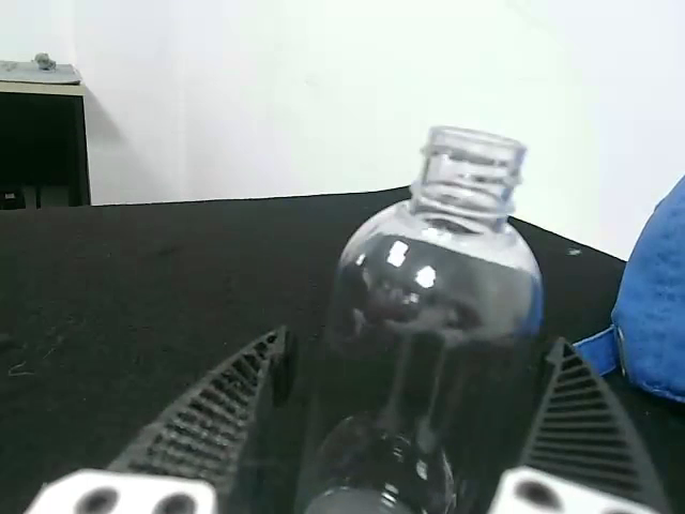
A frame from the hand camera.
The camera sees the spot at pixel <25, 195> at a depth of 1.485 metres.
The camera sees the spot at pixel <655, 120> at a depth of 0.369 metres.
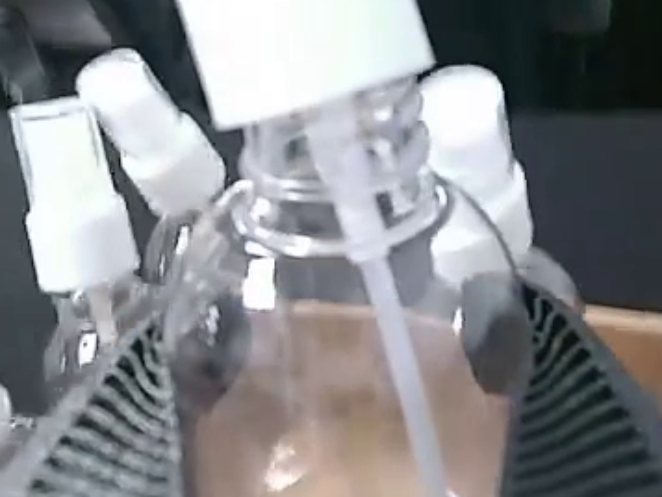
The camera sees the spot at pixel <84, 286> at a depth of 0.205 metres.
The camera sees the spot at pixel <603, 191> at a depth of 0.372 metres.
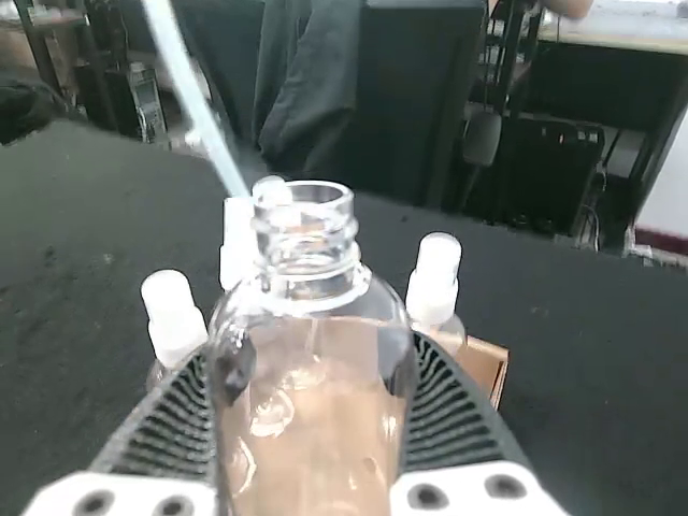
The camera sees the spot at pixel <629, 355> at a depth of 0.341 metres.
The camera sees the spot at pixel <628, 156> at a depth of 1.588 metres.
